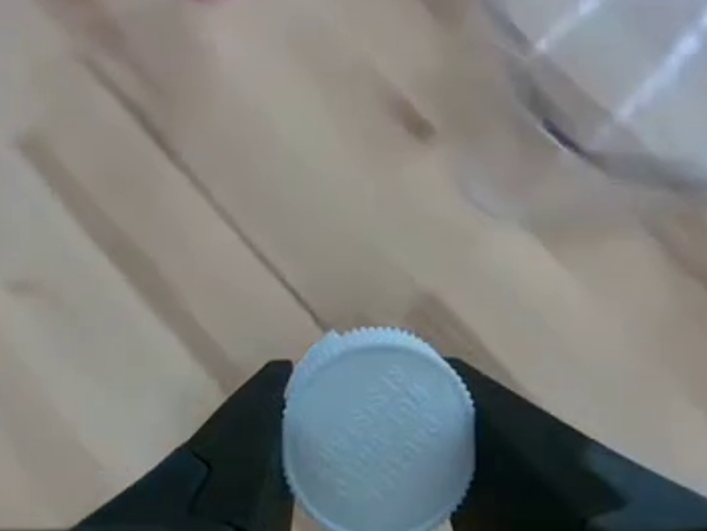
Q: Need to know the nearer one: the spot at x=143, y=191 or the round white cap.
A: round white cap
